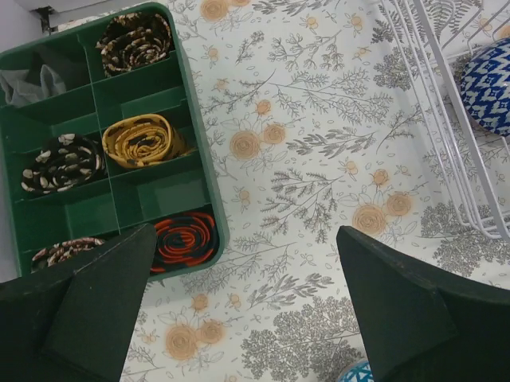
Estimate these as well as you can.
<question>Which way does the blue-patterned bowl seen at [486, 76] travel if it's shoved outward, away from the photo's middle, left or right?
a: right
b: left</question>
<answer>a</answer>
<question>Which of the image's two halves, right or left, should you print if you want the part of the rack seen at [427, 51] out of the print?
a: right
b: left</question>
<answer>b</answer>
